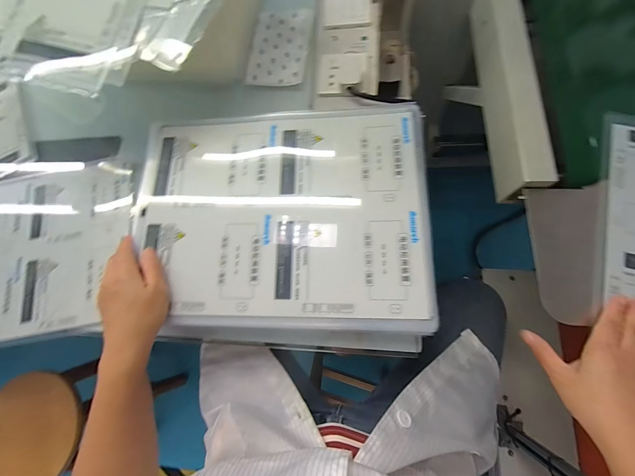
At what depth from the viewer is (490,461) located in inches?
15.62

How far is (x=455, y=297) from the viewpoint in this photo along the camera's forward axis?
0.550m

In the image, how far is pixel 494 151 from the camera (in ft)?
1.472

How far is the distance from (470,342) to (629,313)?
197mm

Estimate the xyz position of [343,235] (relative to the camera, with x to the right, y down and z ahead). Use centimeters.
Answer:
(3.2, -0.3, 34.2)

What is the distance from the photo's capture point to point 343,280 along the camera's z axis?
329mm

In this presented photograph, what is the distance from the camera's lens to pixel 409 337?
356 mm

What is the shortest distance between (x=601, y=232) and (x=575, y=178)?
8.0 cm

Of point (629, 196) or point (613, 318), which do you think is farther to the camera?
point (629, 196)

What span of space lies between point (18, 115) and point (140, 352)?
62.3 cm

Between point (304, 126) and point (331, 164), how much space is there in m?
0.073

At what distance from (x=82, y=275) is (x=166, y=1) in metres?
0.399

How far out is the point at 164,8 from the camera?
32.9 centimetres

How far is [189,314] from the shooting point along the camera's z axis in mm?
335

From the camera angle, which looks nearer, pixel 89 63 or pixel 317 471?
pixel 317 471

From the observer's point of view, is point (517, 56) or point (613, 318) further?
point (517, 56)

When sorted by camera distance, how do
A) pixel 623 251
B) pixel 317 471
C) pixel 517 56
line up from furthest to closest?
pixel 517 56 > pixel 623 251 > pixel 317 471

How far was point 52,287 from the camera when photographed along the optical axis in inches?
17.65

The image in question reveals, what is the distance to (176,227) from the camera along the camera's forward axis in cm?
37.0

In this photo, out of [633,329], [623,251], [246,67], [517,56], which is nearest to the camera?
[633,329]

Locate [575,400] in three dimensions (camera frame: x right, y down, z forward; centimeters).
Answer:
(26.9, 16.9, 28.8)

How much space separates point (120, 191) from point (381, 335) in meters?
0.483

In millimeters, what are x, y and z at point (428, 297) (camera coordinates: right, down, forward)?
(124, 67, 311)
